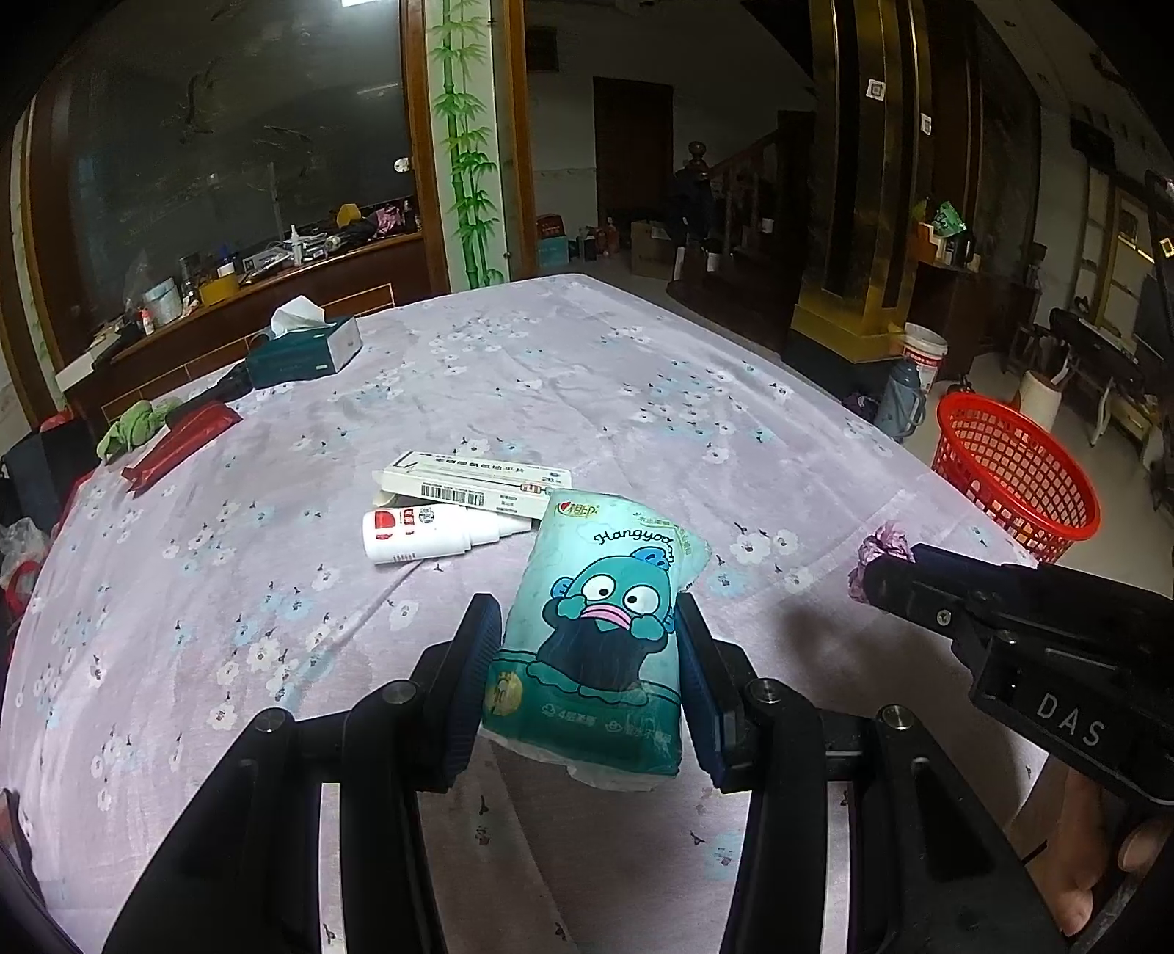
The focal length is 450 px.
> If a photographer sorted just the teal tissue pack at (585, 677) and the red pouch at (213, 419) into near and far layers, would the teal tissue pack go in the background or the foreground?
the foreground
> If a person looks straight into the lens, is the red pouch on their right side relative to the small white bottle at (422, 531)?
yes
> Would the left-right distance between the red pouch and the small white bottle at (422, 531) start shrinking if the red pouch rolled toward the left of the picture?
no
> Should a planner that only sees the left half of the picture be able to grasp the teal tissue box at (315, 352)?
yes
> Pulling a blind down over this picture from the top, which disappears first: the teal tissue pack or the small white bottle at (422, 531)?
the small white bottle
